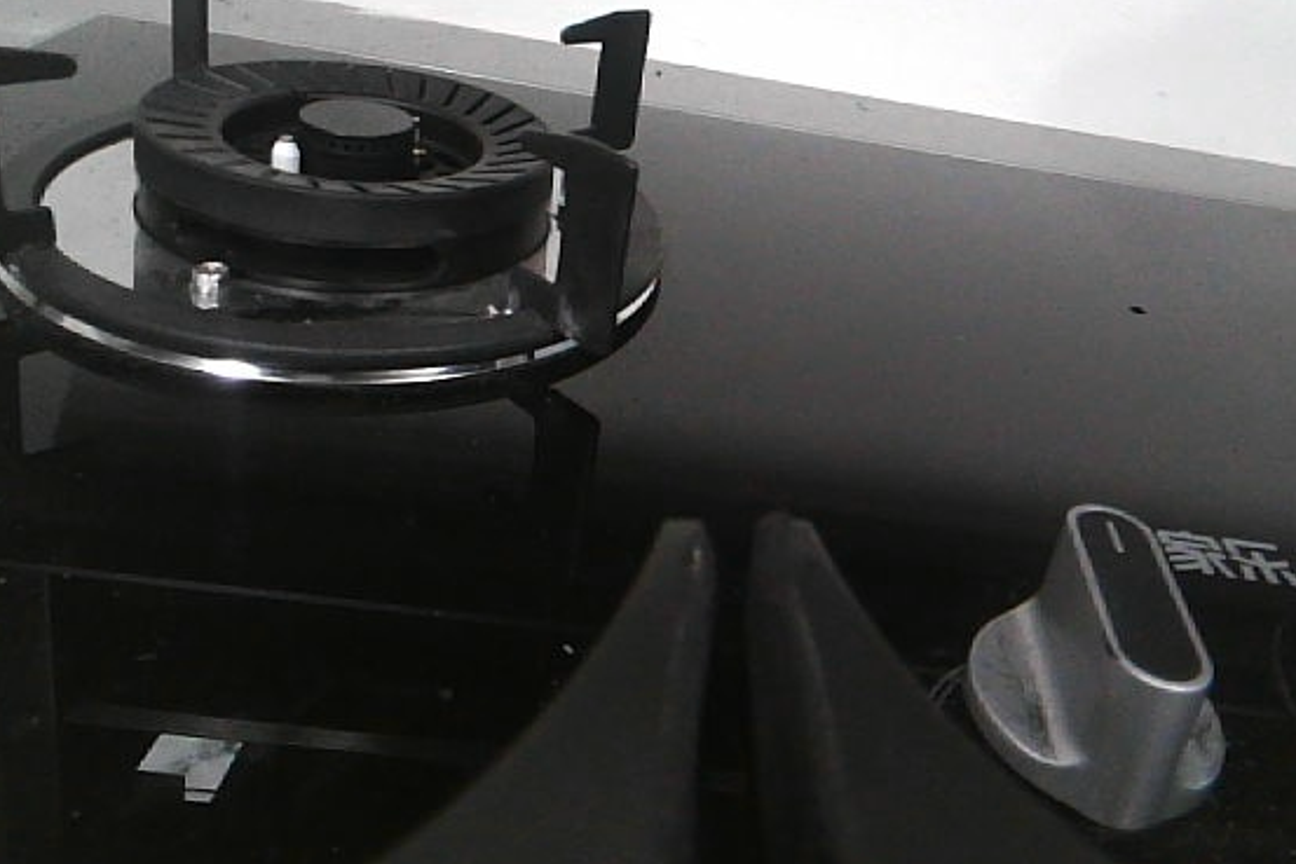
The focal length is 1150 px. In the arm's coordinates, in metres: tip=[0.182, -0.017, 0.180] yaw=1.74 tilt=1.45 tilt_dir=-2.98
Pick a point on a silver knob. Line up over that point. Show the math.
Silver knob: at (1109, 663)
Where the gripper would land: below the picture
Offset right in the picture ~ 0.064 m
Offset up in the picture ~ 0.040 m
Picture right, in the arm's axes = (cos(yaw), sin(yaw)) = (cos(1.74), sin(1.74)) = (-0.168, 0.986)
Picture up, in the arm's axes = (-sin(yaw), cos(yaw)) = (-0.986, -0.168)
Move = offset right * picture right + offset up * picture up = 0.064 * (-0.168, 0.986) + 0.040 * (-0.986, -0.168) = (-0.050, 0.056) m
Goal = tip + move = (0.182, -0.017) + (-0.050, 0.056) = (0.132, 0.039) m
Length of the move = sqrt((-0.050)**2 + 0.056**2) = 0.075 m
Lined up to begin with (within 0.02 m)? 0.075 >= 0.02, so no
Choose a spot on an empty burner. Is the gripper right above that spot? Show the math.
Empty burner: at (340, 160)
Where the gripper would land: below the picture
Offset right in the picture ~ -0.097 m
Offset up in the picture ~ 0.195 m
Picture right, in the arm's axes = (cos(yaw), sin(yaw)) = (cos(1.74), sin(1.74)) = (-0.168, 0.986)
Picture up, in the arm's axes = (-sin(yaw), cos(yaw)) = (-0.986, -0.168)
Move = offset right * picture right + offset up * picture up = -0.097 * (-0.168, 0.986) + 0.195 * (-0.986, -0.168) = (-0.176, -0.128) m
Goal = tip + move = (0.182, -0.017) + (-0.176, -0.128) = (0.006, -0.145) m
Length of the move = sqrt((-0.176)**2 + (-0.128)**2) = 0.218 m
Lined up (within 0.02 m)? 0.218 >= 0.02, so no
